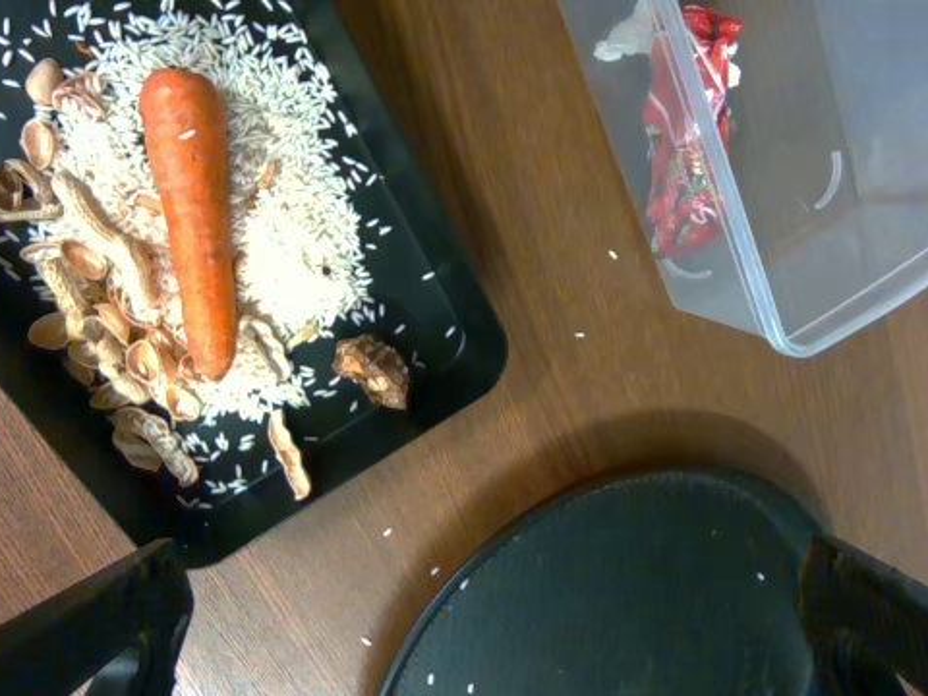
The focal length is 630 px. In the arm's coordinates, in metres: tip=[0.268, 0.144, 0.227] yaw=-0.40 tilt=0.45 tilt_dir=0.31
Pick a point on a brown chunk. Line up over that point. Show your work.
Brown chunk: at (374, 368)
Spot straight below the gripper: (335, 341)
Gap right in the picture ~ 0.017 m
Gap up in the picture ~ -0.011 m
Picture right, in the arm's axes = (cos(yaw), sin(yaw)) = (cos(-0.40), sin(-0.40)) = (0.921, -0.389)
Picture up, in the arm's axes = (-sin(yaw), cos(yaw)) = (0.389, 0.921)
Move = gap right * picture right + gap up * picture up = 0.017 * (0.921, -0.389) + (-0.011) * (0.389, 0.921) = (0.011, -0.017) m
Goal = tip + move = (0.268, 0.144) + (0.011, -0.017) = (0.279, 0.127) m
Length of the move = sqrt(0.011**2 + (-0.017)**2) = 0.02025 m
Lined up to begin with (within 0.02 m)? 0.02025 >= 0.02, so no
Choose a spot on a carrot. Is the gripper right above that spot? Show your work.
Carrot: at (200, 203)
Spot straight below the gripper: (335, 341)
Gap right in the picture ~ -0.055 m
Gap up in the picture ~ 0.064 m
Picture right, in the arm's axes = (cos(yaw), sin(yaw)) = (cos(-0.40), sin(-0.40)) = (0.921, -0.389)
Picture up, in the arm's axes = (-sin(yaw), cos(yaw)) = (0.389, 0.921)
Move = gap right * picture right + gap up * picture up = -0.055 * (0.921, -0.389) + 0.064 * (0.389, 0.921) = (-0.026, 0.080) m
Goal = tip + move = (0.268, 0.144) + (-0.026, 0.080) = (0.242, 0.224) m
Length of the move = sqrt((-0.026)**2 + 0.080**2) = 0.084 m
Lined up (within 0.02 m)? 0.084 >= 0.02, so no
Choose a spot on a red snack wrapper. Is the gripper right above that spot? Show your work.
Red snack wrapper: at (675, 116)
Spot straight below the gripper: (335, 341)
Gap right in the picture ~ 0.137 m
Gap up in the picture ~ 0.104 m
Picture right, in the arm's axes = (cos(yaw), sin(yaw)) = (cos(-0.40), sin(-0.40)) = (0.921, -0.389)
Picture up, in the arm's axes = (-sin(yaw), cos(yaw)) = (0.389, 0.921)
Move = gap right * picture right + gap up * picture up = 0.137 * (0.921, -0.389) + 0.104 * (0.389, 0.921) = (0.167, 0.042) m
Goal = tip + move = (0.268, 0.144) + (0.167, 0.042) = (0.435, 0.186) m
Length of the move = sqrt(0.167**2 + 0.042**2) = 0.172 m
Lined up (within 0.02 m)? 0.172 >= 0.02, so no
